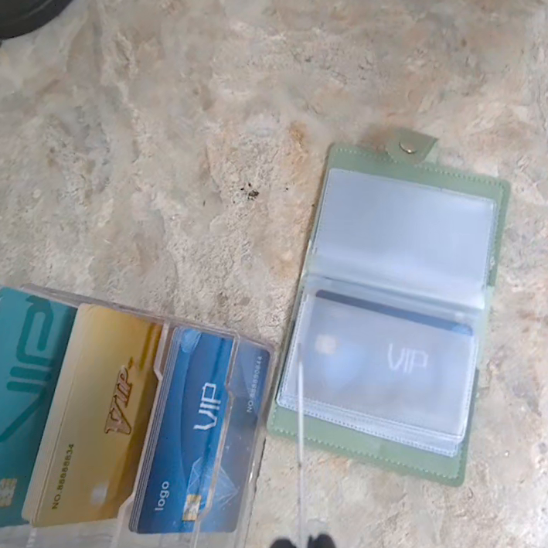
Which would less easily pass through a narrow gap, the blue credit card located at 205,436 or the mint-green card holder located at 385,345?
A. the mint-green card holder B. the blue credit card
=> A.
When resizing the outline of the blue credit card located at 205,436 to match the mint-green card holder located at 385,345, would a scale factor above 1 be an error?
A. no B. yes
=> A.
